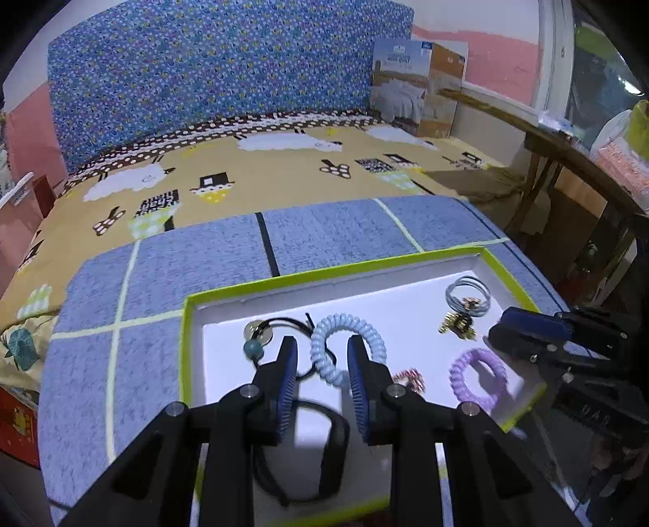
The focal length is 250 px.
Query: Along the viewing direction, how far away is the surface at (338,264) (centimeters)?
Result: It's roughly 23.1 cm from the lens.
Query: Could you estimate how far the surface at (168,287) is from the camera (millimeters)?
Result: 200 mm, roughly.
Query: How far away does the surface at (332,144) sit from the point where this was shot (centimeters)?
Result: Estimated at 74.4 cm.
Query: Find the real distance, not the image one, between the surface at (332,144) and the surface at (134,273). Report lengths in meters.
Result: My estimate is 0.731 m.
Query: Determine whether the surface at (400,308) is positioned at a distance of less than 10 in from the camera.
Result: yes
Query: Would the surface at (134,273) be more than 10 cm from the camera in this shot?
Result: yes
